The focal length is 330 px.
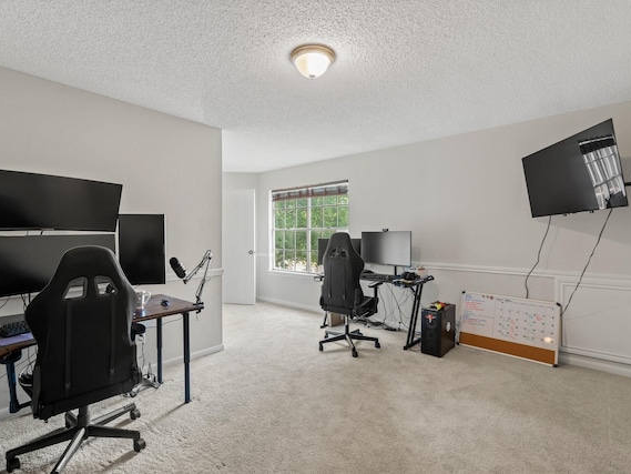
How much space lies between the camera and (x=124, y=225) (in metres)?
2.74

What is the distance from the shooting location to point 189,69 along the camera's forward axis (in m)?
2.38

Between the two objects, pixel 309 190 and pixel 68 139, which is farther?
pixel 309 190

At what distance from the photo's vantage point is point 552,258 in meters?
3.35

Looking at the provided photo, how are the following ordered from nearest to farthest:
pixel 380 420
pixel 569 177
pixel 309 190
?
1. pixel 380 420
2. pixel 569 177
3. pixel 309 190

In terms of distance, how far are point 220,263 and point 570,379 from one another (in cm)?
355

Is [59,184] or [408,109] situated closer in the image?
[59,184]

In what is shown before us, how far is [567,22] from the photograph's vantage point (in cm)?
184

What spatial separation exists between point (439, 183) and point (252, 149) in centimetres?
256

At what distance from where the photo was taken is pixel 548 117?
3.33m

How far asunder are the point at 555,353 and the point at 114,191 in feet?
13.9

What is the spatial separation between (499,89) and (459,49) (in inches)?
33.4

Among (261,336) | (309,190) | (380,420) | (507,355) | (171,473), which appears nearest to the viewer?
(171,473)

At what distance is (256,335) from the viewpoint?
419 centimetres

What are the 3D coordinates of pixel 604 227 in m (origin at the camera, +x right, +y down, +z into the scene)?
(2.69, -0.09, 3.06)

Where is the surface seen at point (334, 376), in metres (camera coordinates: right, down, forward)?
(0.17, 1.27, 2.99)

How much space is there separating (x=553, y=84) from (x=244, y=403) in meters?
3.49

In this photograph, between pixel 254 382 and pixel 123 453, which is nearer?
pixel 123 453

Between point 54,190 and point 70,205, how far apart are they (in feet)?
0.47

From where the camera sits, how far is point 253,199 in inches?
238

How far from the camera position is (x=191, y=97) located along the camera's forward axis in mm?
2857

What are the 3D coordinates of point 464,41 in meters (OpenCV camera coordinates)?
(0.91, -1.20, 2.02)

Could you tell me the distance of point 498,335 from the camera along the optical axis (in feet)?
11.6
